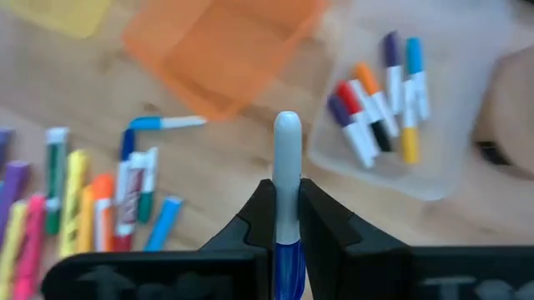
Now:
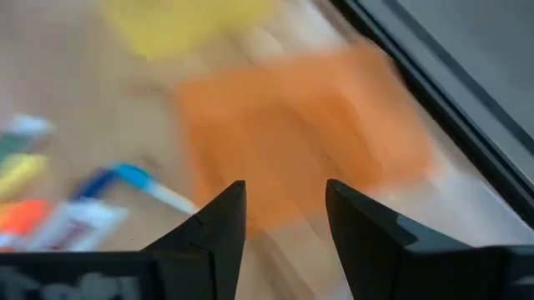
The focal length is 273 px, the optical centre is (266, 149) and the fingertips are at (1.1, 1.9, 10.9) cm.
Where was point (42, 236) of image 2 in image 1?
[122, 189]
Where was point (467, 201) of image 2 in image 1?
out of view
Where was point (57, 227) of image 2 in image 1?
[126, 179]
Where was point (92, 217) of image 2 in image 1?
[141, 162]
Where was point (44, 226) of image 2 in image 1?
[118, 183]
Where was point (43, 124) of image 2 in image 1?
[62, 129]
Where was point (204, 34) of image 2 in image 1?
out of view
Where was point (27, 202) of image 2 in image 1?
[95, 179]
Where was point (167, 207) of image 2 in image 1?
[182, 130]
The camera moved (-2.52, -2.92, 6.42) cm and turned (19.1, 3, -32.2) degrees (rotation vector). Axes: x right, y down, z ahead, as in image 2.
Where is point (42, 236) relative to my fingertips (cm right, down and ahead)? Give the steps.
In image 1: (122, 189)
Lens distortion: small
With the camera's turn undone = (122, 189) rotated by (-19.1, -3, 32.2) degrees = (70, 188)
Parallax in y = 188 − 236 = -48 px
Pixels from centre = 188 − 149 = 39 px
Depth = (focal length × move down − pixels from centre × move ahead) / parallax = (273 × (-2.92) − 39 × 6.42) / (-48) = (-797.16 − 250.38) / (-48) = -1047.54 / (-48) = 21.8 cm
Right of the camera ≈ -18.1 cm
Down from the camera ≈ 7.1 cm
Offset = (right, down, depth) − fingertips = (-18.1, 7.1, 21.8) − (1.1, 1.9, 10.9) = (-19.2, 5.2, 10.9) cm
If I closed now, would that point be between the fingertips? no
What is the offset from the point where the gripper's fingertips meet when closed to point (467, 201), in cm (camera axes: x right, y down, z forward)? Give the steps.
In image 1: out of view, so can't triangulate
Estimated depth ≈ 27.0 cm
Right of the camera ≈ 20.2 cm
Down from the camera ≈ 5.2 cm
Offset = (right, down, depth) − fingertips = (20.2, 5.2, 27.0) − (1.1, 1.9, 10.9) = (19.1, 3.3, 16.1) cm
If I closed now, would that point be between the fingertips? no
